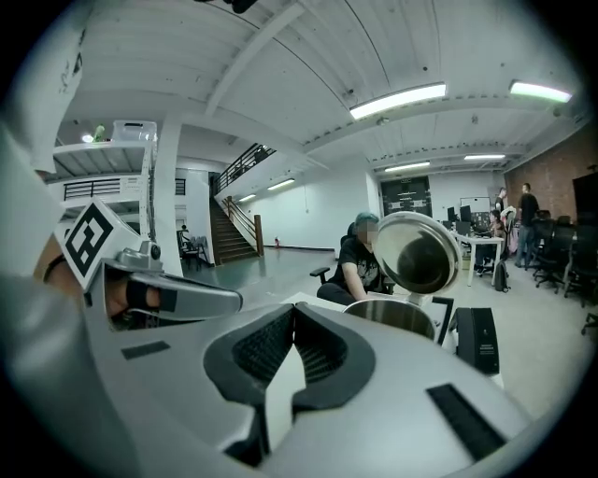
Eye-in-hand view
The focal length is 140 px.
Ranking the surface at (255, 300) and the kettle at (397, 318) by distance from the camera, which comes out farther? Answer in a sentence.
Ranking the surface at (255, 300) and the kettle at (397, 318) by depth, the farther comes out as the surface at (255, 300).
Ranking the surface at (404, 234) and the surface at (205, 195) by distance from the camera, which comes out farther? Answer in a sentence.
Ranking the surface at (404, 234) and the surface at (205, 195) by depth, the farther comes out as the surface at (205, 195).
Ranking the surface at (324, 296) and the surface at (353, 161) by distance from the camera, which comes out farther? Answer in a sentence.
Ranking the surface at (324, 296) and the surface at (353, 161) by depth, the farther comes out as the surface at (353, 161).
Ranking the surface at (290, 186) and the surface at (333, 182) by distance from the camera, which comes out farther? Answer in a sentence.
Ranking the surface at (290, 186) and the surface at (333, 182) by depth, the farther comes out as the surface at (290, 186).
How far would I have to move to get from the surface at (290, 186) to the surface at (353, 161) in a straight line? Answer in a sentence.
The 3D distance between the surface at (290, 186) and the surface at (353, 161) comes to 2.30 m.
